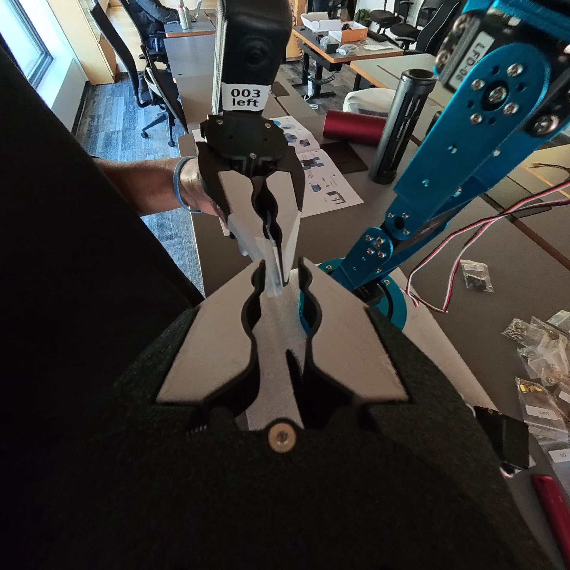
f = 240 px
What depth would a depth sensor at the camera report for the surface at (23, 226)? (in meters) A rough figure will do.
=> 0.15
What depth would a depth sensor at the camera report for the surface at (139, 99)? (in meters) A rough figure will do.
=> 2.36
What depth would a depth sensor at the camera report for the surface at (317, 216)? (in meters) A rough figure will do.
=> 0.46
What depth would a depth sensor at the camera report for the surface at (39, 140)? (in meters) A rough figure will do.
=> 0.18
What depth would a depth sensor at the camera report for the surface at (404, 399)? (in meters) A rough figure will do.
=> 0.06
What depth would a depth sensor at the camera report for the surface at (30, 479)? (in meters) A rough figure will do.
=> 0.14
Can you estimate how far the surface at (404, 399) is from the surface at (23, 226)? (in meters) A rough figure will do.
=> 0.22
